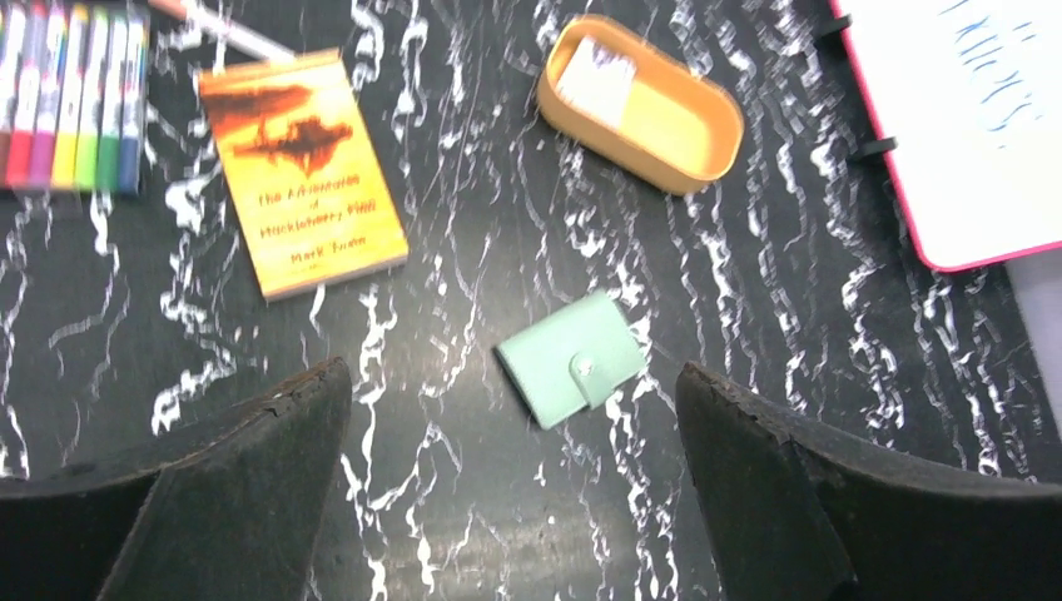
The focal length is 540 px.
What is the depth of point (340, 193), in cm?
40.5
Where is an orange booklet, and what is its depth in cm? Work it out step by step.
Pixel: (307, 187)
Opposite edges: (231, 190), (372, 146)
Size in pixels = √((372 − 231)² + (190 − 146)²) = 148 px
Actual size ≈ 10.6 cm
Distance = focal length × actual size ÷ size in pixels = 540 × 10.6 ÷ 148 = 38.7 cm
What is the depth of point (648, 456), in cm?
44.6
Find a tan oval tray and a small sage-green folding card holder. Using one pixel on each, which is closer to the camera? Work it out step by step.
Tan oval tray: at (673, 140), depth ≈ 52.3 cm
Small sage-green folding card holder: at (572, 356), depth ≈ 42.7 cm
Compare the depths: 42.7 < 52.3
Closer to the camera: small sage-green folding card holder
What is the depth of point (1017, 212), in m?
0.51
